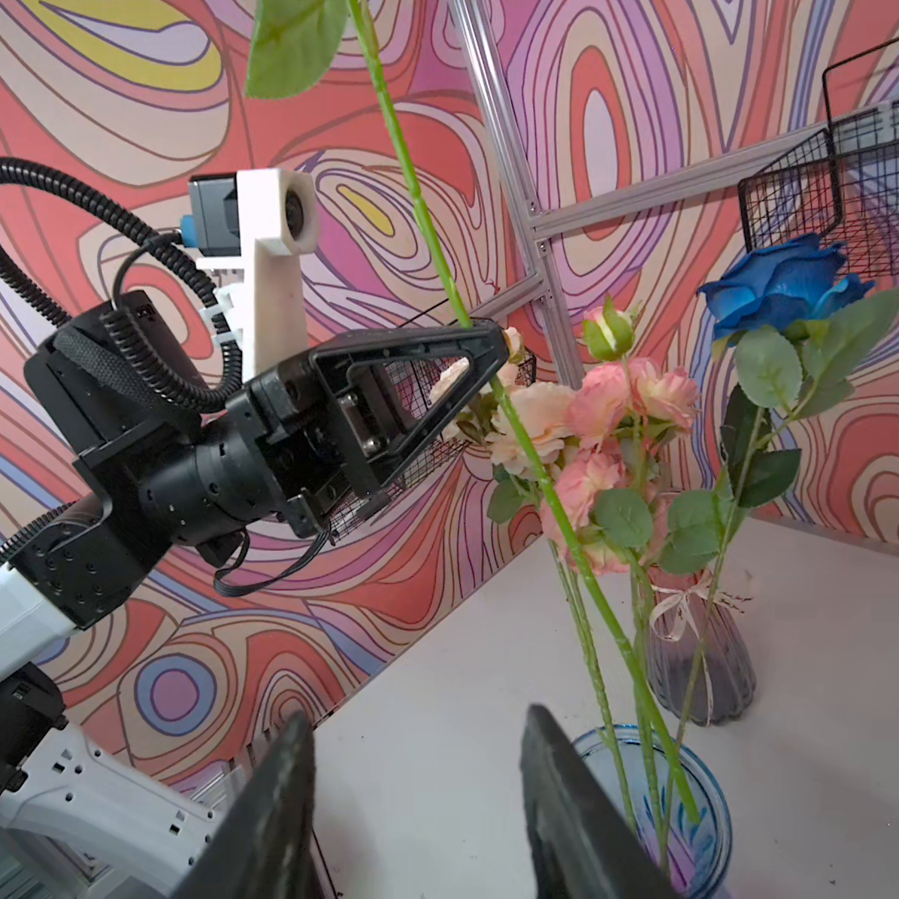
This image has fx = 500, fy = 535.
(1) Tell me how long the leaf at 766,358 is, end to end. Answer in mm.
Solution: 40 mm
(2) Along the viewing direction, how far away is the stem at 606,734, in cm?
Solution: 32.8 cm
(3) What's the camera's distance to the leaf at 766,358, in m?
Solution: 0.265 m
